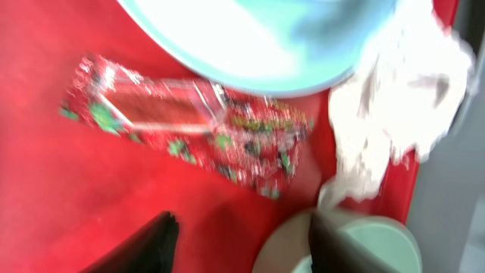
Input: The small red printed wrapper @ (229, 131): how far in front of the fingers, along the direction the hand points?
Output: The small red printed wrapper @ (229, 131): 5.8 cm.
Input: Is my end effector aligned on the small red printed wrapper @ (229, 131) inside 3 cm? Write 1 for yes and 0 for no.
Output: 1
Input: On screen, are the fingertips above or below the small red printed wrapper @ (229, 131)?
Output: In the picture, the fingertips are below the small red printed wrapper @ (229, 131).
